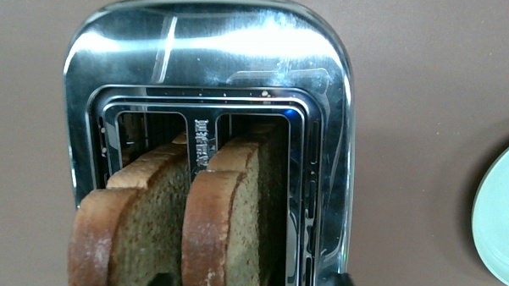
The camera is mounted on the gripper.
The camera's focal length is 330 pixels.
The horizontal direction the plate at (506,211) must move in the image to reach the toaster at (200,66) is left.
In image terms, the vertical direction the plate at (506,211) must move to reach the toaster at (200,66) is up.
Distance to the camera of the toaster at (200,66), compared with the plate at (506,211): closer.
